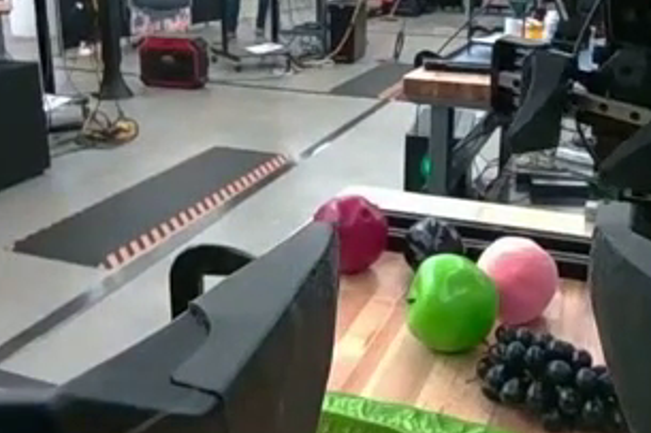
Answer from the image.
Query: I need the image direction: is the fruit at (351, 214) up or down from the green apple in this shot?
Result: Up
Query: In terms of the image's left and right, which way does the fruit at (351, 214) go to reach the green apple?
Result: Right
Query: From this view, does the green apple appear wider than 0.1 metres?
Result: No
